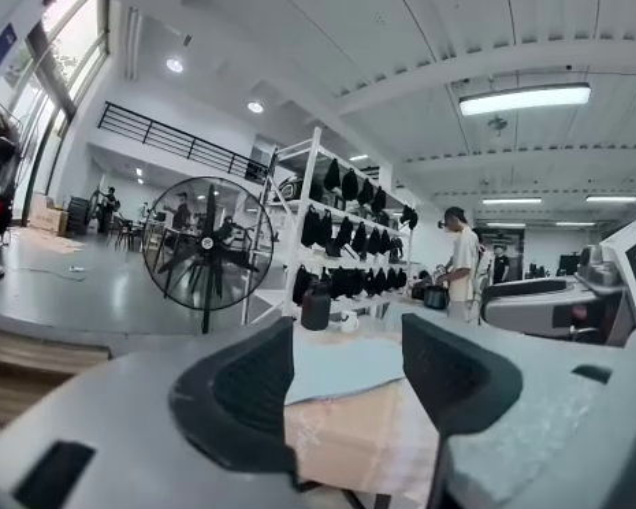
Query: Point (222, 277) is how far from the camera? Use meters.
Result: 1.30 m.
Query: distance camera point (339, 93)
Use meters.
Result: 1.98 m.
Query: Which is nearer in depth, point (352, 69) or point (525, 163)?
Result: Point (352, 69).
